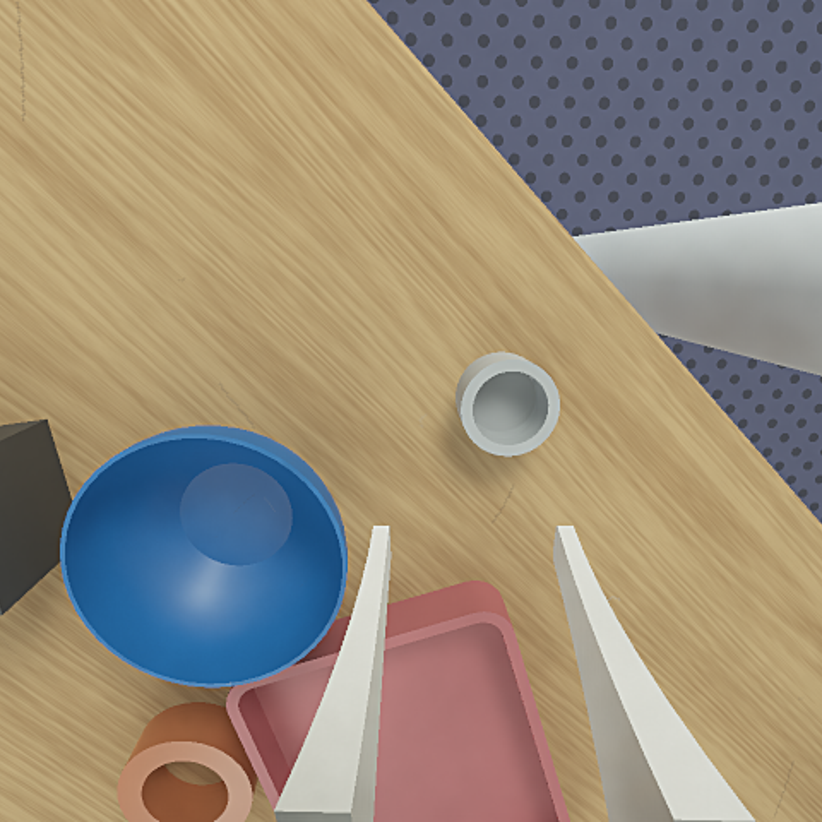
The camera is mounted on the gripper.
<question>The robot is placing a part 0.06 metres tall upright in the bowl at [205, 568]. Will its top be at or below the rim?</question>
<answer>No</answer>
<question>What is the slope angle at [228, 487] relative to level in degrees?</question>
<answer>0 deg</answer>
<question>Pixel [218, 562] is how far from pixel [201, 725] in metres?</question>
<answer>0.06 metres</answer>
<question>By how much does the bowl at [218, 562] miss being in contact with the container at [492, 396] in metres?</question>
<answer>0.05 metres</answer>
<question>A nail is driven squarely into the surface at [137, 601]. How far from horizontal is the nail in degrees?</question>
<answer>25 deg</answer>
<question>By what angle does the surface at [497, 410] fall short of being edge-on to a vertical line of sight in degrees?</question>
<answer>90 deg</answer>
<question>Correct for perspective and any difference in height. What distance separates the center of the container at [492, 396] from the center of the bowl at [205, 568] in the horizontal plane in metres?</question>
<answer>0.10 metres</answer>
